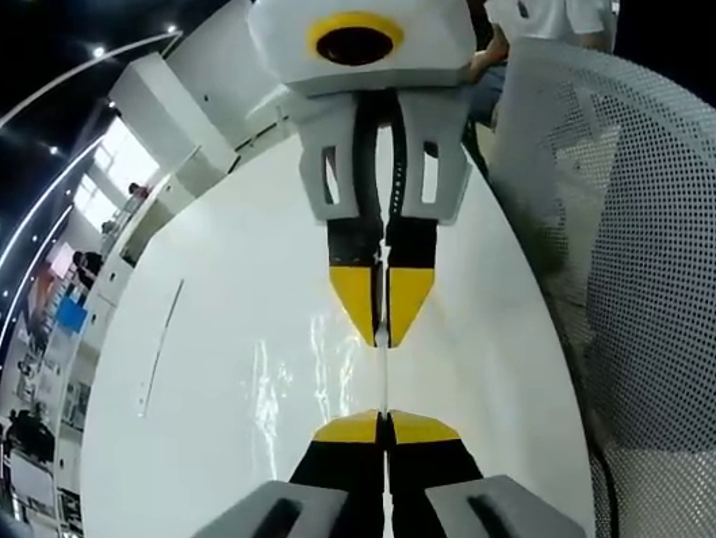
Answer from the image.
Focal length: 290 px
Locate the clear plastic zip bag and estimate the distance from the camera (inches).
This image doesn't seem to have a clear plastic zip bag in it.

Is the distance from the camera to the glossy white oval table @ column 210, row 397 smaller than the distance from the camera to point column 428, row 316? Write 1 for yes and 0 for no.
0

